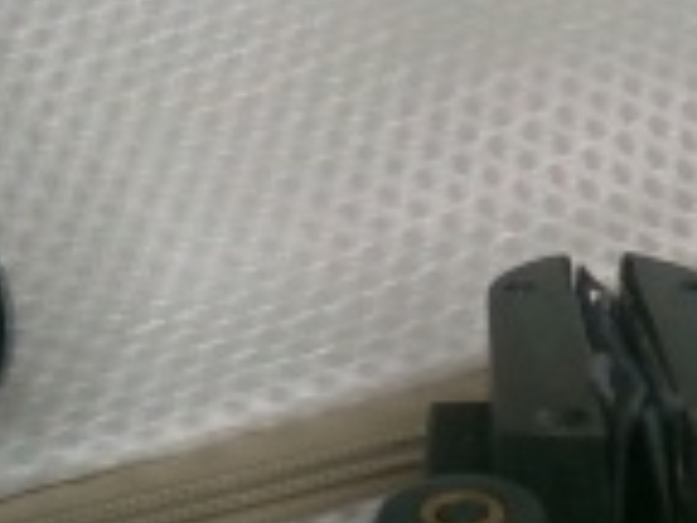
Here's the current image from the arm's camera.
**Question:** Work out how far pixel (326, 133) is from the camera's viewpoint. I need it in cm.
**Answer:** approx. 13.2 cm

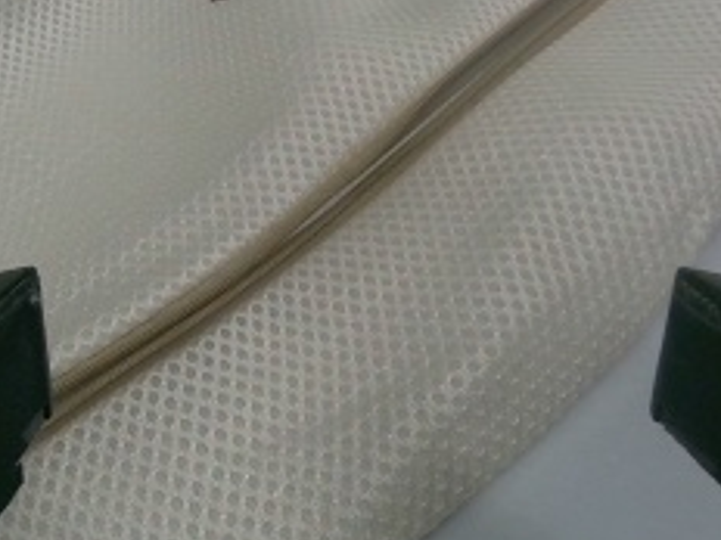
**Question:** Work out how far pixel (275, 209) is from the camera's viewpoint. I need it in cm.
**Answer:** approx. 17.1 cm

